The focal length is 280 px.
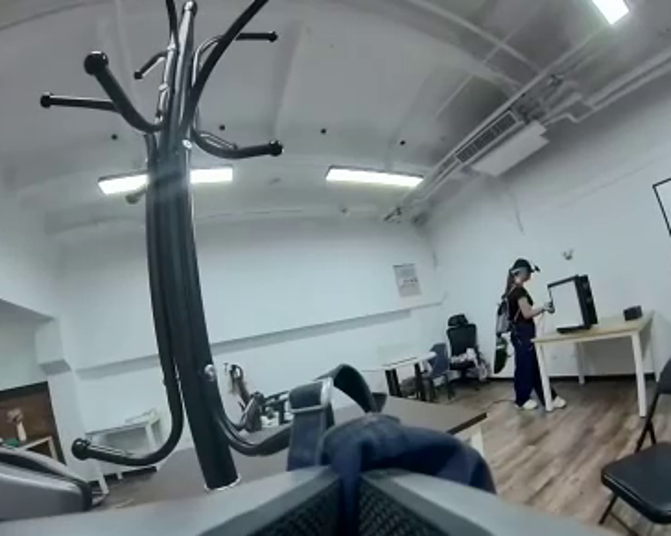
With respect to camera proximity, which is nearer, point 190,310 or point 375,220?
point 190,310

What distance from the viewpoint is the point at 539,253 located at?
10.375 feet

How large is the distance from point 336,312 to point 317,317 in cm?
30.7

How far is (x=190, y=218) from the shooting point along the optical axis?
0.872 feet

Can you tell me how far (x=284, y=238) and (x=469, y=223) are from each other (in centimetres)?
293.8

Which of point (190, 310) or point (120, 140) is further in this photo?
point (120, 140)

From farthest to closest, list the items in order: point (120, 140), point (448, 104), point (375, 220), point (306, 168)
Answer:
point (375, 220) > point (306, 168) > point (448, 104) > point (120, 140)

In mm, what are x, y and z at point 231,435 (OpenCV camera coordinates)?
(-94, 142, 205)

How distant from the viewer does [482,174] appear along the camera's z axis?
4.02 metres

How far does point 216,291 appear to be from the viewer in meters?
3.59

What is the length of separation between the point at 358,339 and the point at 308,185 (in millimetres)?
2392

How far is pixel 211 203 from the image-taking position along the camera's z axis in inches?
148.10

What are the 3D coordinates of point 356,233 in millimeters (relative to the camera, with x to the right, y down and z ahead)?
(351, -590, 4696)

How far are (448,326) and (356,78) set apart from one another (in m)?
4.02

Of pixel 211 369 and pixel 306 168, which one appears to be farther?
pixel 306 168

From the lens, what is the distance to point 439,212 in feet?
16.22

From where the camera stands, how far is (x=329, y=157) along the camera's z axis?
3.61 meters

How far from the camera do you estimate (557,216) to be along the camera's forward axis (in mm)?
2905

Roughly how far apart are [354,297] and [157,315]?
410.5 cm

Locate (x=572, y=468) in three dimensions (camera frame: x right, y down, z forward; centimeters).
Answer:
(149.8, 117.0, 108.9)

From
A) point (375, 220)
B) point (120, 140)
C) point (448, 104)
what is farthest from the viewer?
point (375, 220)

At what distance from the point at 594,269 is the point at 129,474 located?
606.8 centimetres

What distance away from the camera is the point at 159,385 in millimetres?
2953
